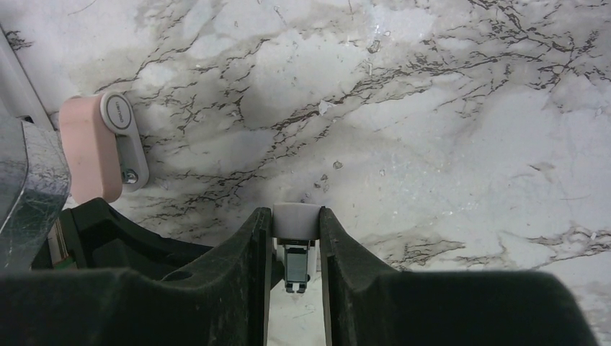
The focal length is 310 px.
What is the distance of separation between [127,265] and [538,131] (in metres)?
0.221

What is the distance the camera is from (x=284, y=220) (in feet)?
0.444

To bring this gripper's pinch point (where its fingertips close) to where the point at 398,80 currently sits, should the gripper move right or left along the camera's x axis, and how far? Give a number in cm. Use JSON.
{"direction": "right", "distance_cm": 5.8}

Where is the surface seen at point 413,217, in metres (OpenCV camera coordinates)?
(0.070, 0.028, 0.206)

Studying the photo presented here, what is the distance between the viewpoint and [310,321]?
0.240 m

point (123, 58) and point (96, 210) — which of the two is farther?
point (123, 58)

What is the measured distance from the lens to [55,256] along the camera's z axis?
12.3cm

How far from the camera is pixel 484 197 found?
19.7 cm

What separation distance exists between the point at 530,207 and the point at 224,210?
20.1cm

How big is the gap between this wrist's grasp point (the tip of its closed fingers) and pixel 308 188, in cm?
5.8

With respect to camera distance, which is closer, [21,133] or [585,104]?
[21,133]

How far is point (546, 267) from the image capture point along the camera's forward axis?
20.8 centimetres

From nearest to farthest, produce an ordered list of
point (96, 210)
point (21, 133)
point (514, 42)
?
point (21, 133)
point (96, 210)
point (514, 42)

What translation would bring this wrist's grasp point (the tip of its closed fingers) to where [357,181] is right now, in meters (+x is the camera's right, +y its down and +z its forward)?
(0.038, -0.015, 0.053)

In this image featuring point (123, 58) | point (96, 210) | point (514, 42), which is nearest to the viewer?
point (96, 210)

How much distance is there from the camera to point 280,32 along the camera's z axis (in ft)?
0.587

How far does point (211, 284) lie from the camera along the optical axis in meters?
0.058

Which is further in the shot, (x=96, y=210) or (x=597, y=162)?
(x=597, y=162)

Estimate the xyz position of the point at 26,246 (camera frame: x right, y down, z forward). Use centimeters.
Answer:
(-6.9, 1.8, 7.6)

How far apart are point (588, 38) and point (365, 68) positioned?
0.118 m

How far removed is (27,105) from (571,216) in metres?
0.362

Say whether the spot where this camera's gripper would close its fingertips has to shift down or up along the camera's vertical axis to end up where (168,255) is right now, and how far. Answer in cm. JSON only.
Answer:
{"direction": "down", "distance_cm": 2.2}

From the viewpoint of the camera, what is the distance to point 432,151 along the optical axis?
191 mm

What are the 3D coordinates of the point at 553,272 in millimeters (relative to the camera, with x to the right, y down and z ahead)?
(166, 66, 209)

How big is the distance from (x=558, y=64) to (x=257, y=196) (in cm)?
19.2

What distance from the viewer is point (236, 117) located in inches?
7.73

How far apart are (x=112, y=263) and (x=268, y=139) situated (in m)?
0.111
